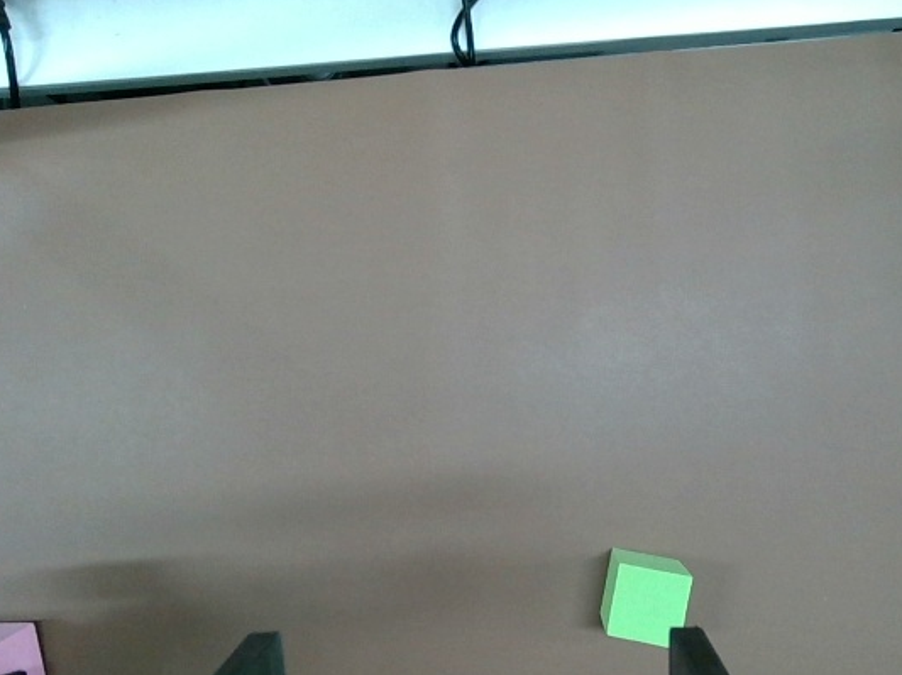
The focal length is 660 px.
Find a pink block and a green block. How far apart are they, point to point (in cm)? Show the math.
Pink block: at (7, 647), depth ~ 56.1 cm
Green block: at (647, 587), depth ~ 52.8 cm
Gap in the image plane ~ 54.9 cm
Depth gap = 56.1 - 52.8 = 3.3 cm
Total distance = sqrt(gap in the image plane**2 + depth gap**2) = sqrt(54.9**2 + 3.3**2) = 55.0 cm
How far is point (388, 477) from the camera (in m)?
0.59
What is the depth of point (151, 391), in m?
0.60
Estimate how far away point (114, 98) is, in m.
0.61
